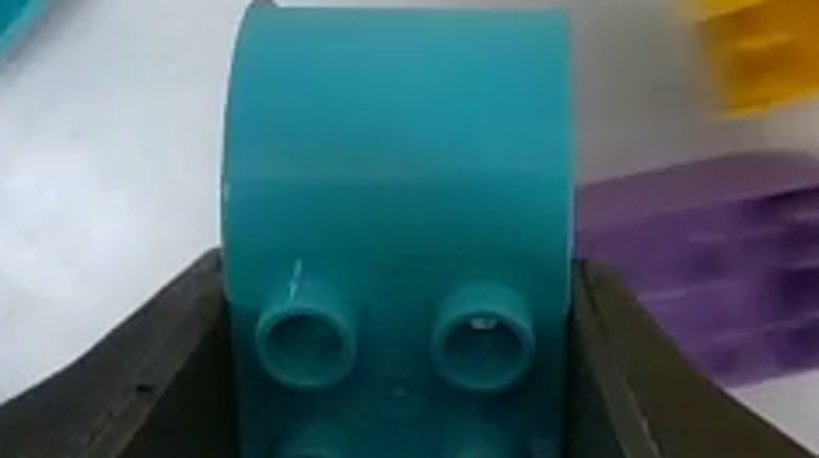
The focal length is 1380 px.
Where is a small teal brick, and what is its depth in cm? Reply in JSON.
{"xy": [400, 145], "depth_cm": 12.1}
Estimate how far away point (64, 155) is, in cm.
21.8
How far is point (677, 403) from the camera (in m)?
0.099
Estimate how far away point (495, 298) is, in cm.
12.1
